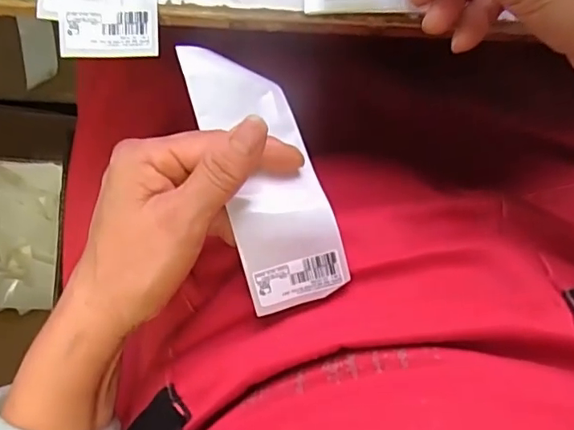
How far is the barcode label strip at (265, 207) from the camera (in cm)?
28.5
